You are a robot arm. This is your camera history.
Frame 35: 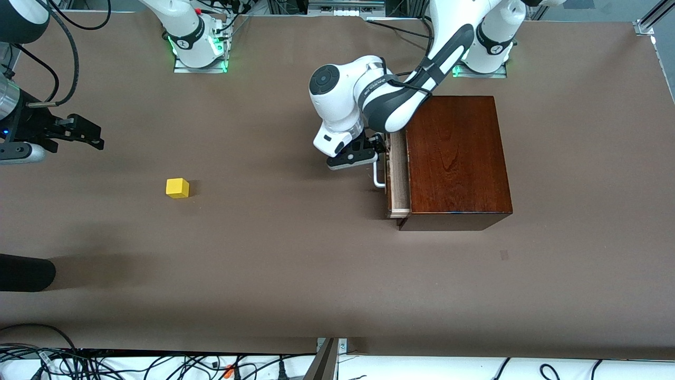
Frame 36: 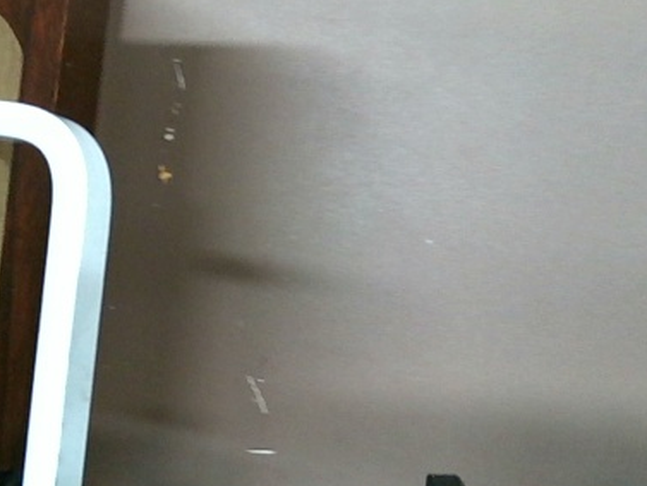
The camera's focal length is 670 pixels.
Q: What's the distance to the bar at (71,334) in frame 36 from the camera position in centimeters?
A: 13.5cm
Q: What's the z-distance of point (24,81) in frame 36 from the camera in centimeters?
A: 17.4cm
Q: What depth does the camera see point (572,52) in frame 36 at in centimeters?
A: 25.8cm
